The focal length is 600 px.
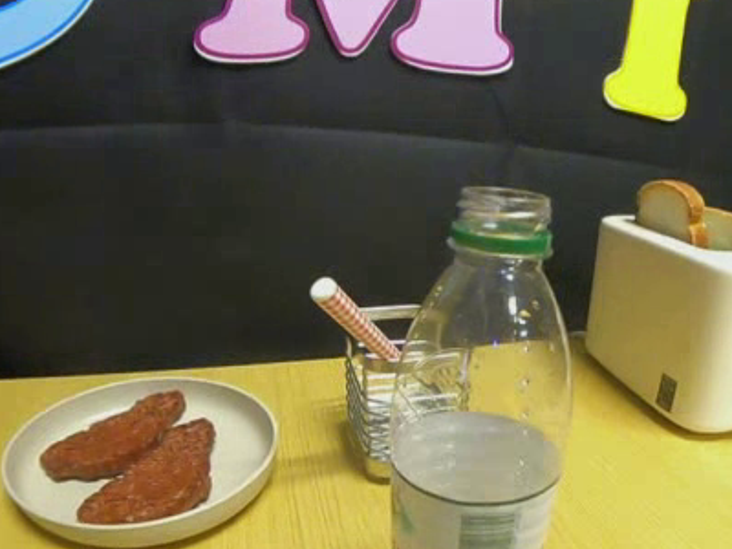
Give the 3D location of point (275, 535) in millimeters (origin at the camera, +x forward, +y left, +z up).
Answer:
(318, 61, -169)

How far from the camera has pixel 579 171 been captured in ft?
2.364

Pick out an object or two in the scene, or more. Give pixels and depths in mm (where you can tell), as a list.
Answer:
- white toaster [698, 326]: 402 mm
- wire holder [390, 390]
- bottle [480, 456]: 164 mm
- plate [141, 460]: 374 mm
- striped straw [354, 317]: 326 mm

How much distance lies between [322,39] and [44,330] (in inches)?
16.89

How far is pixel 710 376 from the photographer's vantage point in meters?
0.398

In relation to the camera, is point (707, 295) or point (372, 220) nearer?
point (707, 295)

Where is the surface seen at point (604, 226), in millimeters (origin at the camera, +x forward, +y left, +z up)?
(536, -223, 56)

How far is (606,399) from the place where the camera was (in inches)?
18.94

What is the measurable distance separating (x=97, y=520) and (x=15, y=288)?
33.4 centimetres

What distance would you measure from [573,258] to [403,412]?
2.061ft

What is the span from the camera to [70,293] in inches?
21.73

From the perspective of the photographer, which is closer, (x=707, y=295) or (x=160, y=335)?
(x=707, y=295)

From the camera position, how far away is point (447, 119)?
2.105 feet

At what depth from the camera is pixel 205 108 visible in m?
0.555

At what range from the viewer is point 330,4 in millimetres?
565

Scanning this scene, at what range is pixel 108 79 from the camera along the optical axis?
1.686ft

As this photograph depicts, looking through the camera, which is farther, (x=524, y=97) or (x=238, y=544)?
(x=524, y=97)

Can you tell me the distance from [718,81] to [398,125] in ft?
1.789
